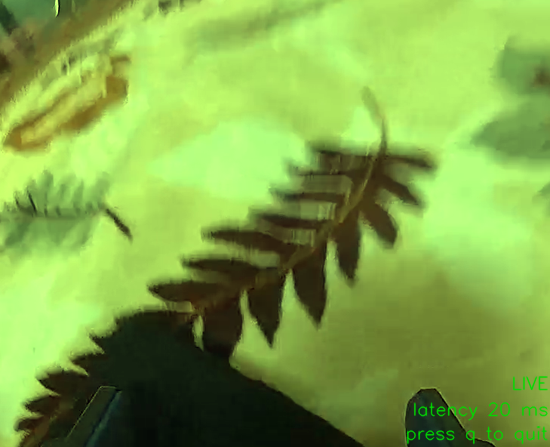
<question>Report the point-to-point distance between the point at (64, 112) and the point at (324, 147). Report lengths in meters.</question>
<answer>Straight line: 0.253 metres.</answer>
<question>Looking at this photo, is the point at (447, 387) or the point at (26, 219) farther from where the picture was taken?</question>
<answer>The point at (26, 219) is deeper.</answer>
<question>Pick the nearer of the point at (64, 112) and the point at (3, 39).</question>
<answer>Pretty sure it's the point at (64, 112).</answer>
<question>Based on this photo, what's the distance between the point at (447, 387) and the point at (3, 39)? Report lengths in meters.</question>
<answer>Around 1.034 metres, point to point.</answer>
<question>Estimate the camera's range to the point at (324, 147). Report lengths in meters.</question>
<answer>Roughly 0.203 metres from the viewpoint.</answer>
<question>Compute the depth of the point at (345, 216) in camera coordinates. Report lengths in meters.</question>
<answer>The point at (345, 216) sits about 0.178 metres away.</answer>
